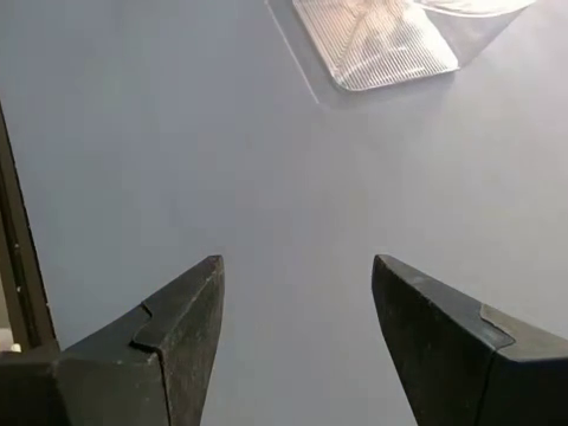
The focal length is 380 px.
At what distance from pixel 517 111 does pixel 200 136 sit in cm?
27.0

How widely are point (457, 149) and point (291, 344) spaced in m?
0.201

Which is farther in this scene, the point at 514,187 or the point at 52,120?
the point at 514,187

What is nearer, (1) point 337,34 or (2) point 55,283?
(2) point 55,283

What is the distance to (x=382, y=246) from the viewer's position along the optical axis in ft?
0.863

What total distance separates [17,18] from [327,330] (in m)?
0.326

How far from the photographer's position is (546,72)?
36.2 centimetres

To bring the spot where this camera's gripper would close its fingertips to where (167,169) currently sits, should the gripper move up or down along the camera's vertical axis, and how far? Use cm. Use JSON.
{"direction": "up", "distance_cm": 4.8}

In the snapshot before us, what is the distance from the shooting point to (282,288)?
0.240m

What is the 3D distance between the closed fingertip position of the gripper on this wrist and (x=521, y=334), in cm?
5.5

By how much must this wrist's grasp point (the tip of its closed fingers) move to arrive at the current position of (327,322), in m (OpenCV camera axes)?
(0.019, 0.048, 0.127)

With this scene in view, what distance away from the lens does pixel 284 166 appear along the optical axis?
0.904ft

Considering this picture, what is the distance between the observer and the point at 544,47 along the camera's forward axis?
376 millimetres

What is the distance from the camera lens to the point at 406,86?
326mm

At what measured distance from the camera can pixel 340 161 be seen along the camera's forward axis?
11.21 inches

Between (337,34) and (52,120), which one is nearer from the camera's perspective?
(52,120)

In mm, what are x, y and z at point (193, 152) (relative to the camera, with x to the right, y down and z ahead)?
(-63, -43, 268)

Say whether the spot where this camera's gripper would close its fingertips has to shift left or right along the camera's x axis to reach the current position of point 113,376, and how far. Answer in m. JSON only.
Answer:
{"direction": "left", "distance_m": 0.027}

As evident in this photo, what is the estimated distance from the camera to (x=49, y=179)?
9.55 inches

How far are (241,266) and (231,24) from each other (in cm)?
20.9

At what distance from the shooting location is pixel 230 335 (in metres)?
0.224

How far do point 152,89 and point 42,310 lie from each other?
0.168 meters

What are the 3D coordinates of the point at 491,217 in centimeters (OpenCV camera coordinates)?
(15.3, 0.3, 28.8)

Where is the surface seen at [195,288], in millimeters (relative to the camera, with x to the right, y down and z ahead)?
(-19, 16, 82)

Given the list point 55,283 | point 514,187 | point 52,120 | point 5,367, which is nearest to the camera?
point 5,367

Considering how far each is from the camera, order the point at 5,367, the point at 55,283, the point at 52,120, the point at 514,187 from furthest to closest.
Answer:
the point at 514,187 > the point at 52,120 > the point at 55,283 > the point at 5,367

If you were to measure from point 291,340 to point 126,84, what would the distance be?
216mm
